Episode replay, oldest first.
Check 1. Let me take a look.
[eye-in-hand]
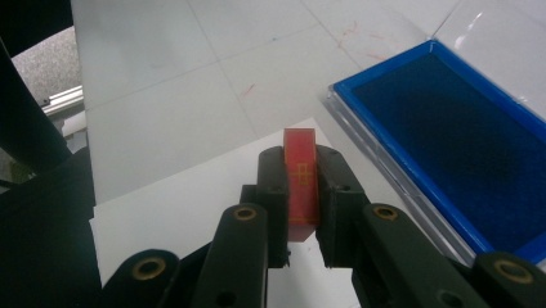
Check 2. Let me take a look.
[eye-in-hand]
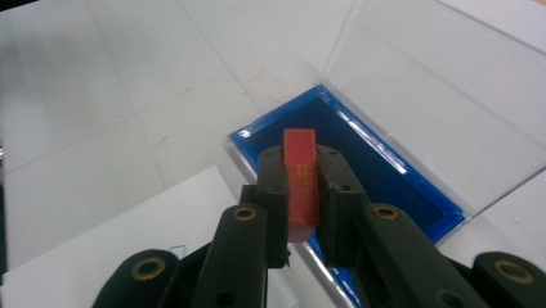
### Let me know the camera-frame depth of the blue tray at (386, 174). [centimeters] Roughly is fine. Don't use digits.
Eighteen centimetres

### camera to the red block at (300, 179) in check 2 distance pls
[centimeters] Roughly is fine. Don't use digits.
Nine centimetres

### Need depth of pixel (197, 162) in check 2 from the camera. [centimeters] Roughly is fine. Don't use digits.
Twenty-one centimetres

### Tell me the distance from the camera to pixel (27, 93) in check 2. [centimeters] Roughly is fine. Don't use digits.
Twenty-six centimetres

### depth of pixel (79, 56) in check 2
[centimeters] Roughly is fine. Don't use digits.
Twenty-nine centimetres

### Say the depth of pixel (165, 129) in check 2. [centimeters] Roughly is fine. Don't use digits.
Twenty-three centimetres

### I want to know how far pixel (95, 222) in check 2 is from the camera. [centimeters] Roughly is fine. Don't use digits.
Nineteen centimetres

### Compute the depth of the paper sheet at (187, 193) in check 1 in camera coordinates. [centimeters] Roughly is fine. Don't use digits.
Seventeen centimetres

